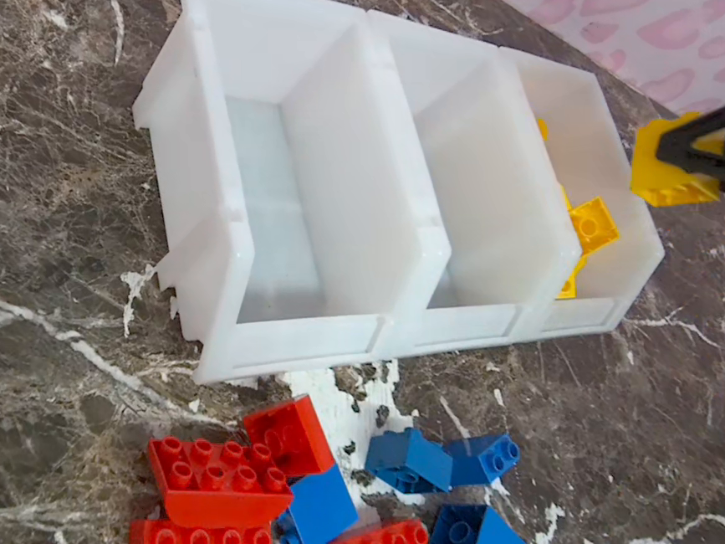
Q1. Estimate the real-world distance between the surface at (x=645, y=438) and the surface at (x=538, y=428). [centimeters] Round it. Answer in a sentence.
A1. A straight line from the surface at (x=645, y=438) to the surface at (x=538, y=428) would be 14 cm long.

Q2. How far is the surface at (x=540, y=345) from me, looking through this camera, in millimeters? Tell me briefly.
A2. The surface at (x=540, y=345) sits 489 mm from the camera.

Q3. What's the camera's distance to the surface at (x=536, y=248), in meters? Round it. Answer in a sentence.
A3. The estimated depth of the surface at (x=536, y=248) from the camera is 0.40 m.

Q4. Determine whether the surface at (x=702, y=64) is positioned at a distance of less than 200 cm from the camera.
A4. Yes

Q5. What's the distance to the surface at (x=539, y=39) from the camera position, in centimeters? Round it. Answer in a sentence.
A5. From the lens, the surface at (x=539, y=39) is about 68 cm away.

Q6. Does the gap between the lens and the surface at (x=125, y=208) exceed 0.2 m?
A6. Yes

